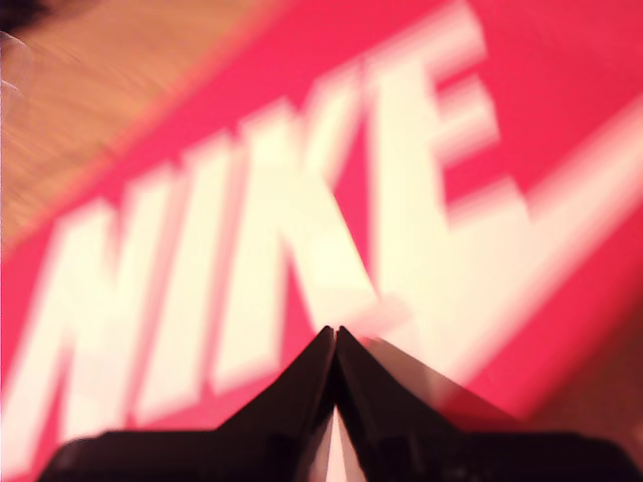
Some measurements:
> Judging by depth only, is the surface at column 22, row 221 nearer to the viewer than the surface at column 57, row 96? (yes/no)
yes
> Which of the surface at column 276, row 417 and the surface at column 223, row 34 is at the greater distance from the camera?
surface at column 223, row 34
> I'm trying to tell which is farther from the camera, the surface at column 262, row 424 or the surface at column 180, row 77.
surface at column 180, row 77
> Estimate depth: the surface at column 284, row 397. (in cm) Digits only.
9.0
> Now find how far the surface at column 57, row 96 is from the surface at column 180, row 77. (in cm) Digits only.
18.7
